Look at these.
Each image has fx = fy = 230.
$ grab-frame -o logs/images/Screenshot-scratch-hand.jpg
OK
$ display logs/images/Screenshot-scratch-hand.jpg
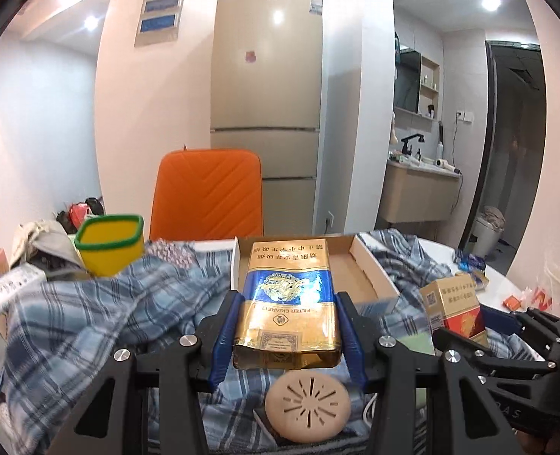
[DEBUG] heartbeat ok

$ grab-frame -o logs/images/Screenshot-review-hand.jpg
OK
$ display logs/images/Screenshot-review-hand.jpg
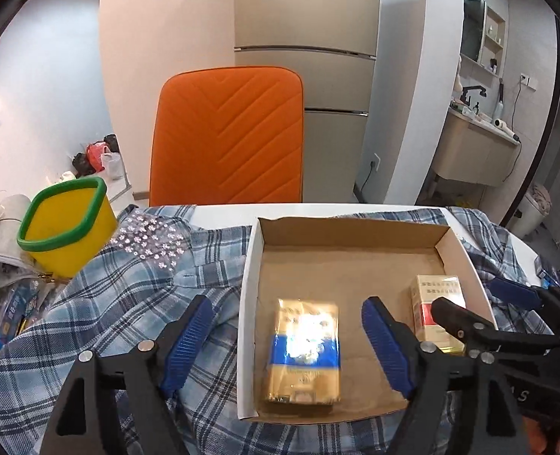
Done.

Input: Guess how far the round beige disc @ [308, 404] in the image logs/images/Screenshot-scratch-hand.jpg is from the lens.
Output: 16.7 cm
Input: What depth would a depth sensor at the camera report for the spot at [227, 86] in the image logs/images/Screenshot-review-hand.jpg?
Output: 40.3 cm
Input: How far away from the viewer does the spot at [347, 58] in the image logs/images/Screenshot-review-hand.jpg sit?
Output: 65.5 cm
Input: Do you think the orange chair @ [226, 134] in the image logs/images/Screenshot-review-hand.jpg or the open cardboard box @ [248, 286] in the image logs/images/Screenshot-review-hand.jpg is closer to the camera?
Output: the open cardboard box
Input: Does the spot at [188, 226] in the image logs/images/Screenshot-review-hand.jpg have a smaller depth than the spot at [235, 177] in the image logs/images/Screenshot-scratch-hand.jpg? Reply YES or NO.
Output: YES
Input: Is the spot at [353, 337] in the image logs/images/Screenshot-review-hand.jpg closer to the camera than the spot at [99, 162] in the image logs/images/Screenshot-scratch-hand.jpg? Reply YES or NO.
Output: YES
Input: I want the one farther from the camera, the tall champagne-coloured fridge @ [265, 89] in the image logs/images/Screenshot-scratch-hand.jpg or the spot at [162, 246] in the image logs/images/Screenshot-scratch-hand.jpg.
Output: the tall champagne-coloured fridge @ [265, 89] in the image logs/images/Screenshot-scratch-hand.jpg
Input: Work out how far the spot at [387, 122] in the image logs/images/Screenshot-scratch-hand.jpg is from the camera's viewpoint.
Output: 116.7 cm
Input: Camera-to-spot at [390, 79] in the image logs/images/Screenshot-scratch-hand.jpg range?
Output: 104.9 cm
